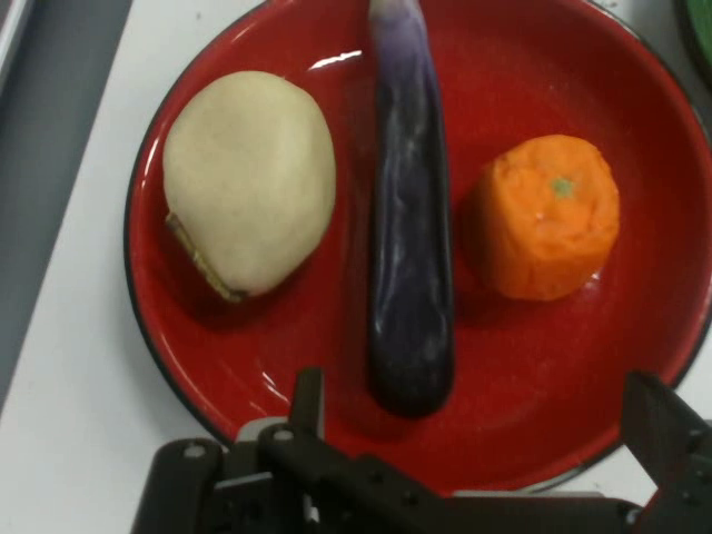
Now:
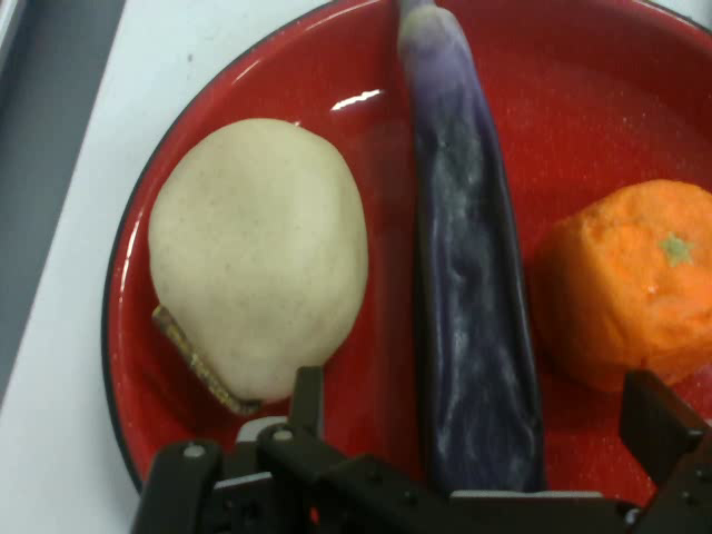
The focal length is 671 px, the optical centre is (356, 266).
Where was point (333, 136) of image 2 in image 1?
[312, 88]
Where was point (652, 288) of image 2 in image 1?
[540, 215]
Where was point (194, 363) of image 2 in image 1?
[195, 258]
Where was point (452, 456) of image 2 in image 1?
[384, 334]
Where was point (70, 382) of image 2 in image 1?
[94, 277]
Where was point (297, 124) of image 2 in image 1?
[284, 77]
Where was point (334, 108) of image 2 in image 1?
[316, 66]
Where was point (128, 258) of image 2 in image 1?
[146, 176]
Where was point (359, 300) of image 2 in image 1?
[326, 220]
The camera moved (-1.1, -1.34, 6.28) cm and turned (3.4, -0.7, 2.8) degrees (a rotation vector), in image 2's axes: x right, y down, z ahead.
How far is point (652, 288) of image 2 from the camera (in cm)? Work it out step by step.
Same point in image 1: (540, 215)
Lens distortion: small
Without the rotation = (540, 215) rotated by (-3.4, 0.7, -2.8) degrees = (547, 246)
Disparity in x = 547 − 652 = -105 px
Pixels from centre = 547 − 356 = 191 px
Depth = (focal length × move right − pixels from centre × move ahead) ÷ disparity = (671 × (-1.1) − 191 × 6.28) ÷ (-105) = (-738.1 − 1199.48) ÷ (-105) = -1937.58 ÷ (-105) = 18.5 cm
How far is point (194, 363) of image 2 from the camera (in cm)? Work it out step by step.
Same point in image 1: (195, 258)
Lens distortion: small
Without the rotation = (195, 258) rotated by (-3.4, 0.7, -2.8) degrees = (204, 305)
Disparity in y = 305 − 363 = -58 px
Pixels from centre = 305 − 266 = 39 px
Depth = (focal length × move down − pixels from centre × move ahead) ÷ disparity = (671 × (-1.34) − 39 × 6.28) ÷ (-58) = (-899.14 − 244.92) ÷ (-58) = -1144.06 ÷ (-58) = 19.7 cm
